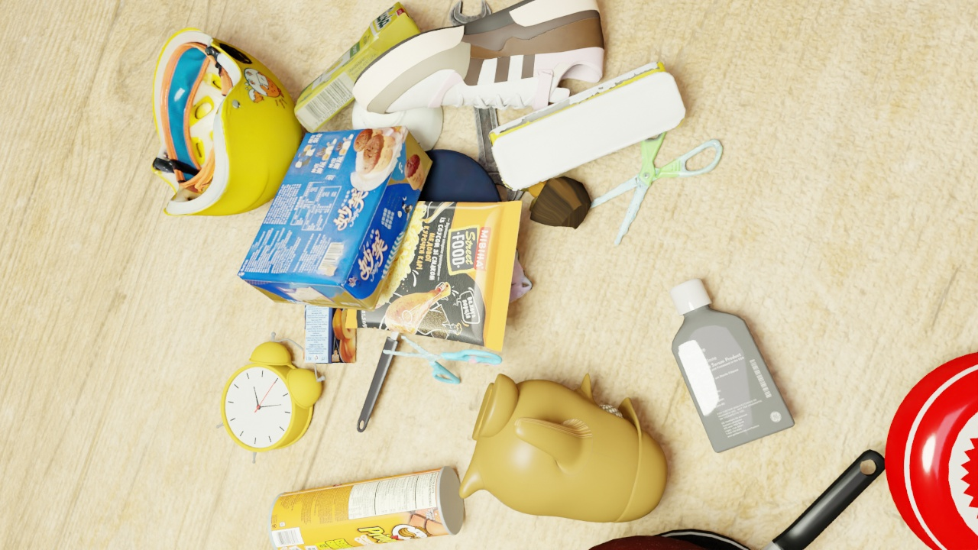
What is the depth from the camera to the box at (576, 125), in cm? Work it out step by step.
Edge pixels: (495, 162), (678, 88)
True size across the view: about 22.3 cm
Size in the image = sqrt((678 - 495)^2 + (162 - 88)^2) = 197 px
Focal length: about 700 px
Depth = focal length * true size / size in the image = 700 * 22.3 / 197 = 79.2 cm
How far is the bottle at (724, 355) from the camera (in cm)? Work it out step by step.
Edge pixels: (688, 280), (756, 439)
True size across the view: about 18.2 cm
Size in the image = sqrt((756 - 688)^2 + (439 - 280)^2) = 173 px
Depth = focal length * true size / size in the image = 700 * 18.2 / 173 = 73.6 cm
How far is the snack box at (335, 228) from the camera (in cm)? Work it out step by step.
Edge pixels: (373, 128), (300, 303)
True size across the view: about 21.6 cm
Size in the image = sqrt((373 - 300)^2 + (303 - 128)^2) = 190 px
Depth = focal length * true size / size in the image = 700 * 21.6 / 190 = 79.6 cm
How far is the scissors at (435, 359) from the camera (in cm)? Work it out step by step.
Edge pixels: (383, 350), (501, 362)
True size across the view: about 13.2 cm
Size in the image = sqrt((501 - 383)^2 + (362 - 350)^2) = 119 px
Depth = focal length * true size / size in the image = 700 * 13.2 / 119 = 77.6 cm
